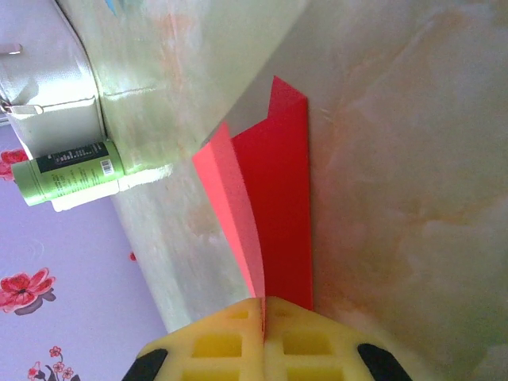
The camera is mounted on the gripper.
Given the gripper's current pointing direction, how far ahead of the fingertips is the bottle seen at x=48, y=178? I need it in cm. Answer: 24.3
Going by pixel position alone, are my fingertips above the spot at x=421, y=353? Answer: yes
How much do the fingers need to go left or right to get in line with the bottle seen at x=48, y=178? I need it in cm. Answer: left 23.1
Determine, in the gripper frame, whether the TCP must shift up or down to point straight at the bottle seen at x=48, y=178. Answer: down
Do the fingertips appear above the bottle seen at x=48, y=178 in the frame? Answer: no
